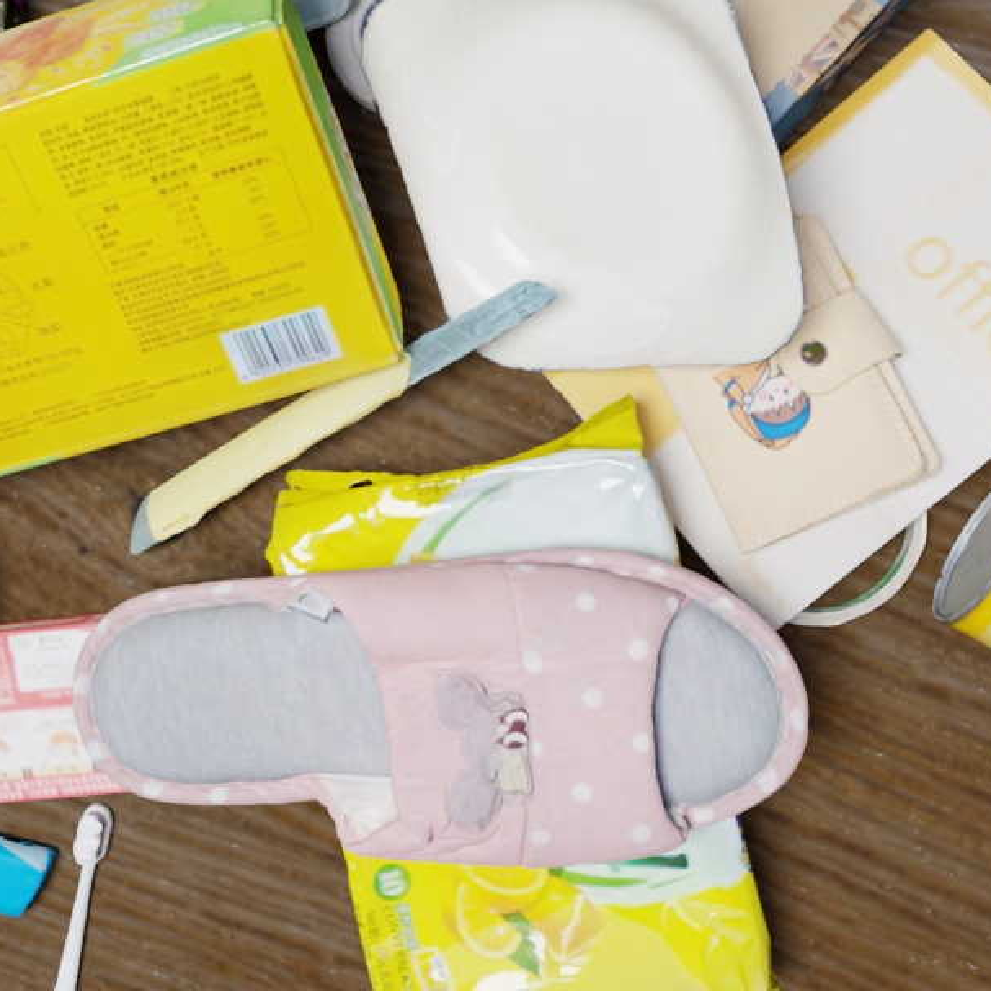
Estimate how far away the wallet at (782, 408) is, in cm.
58.2
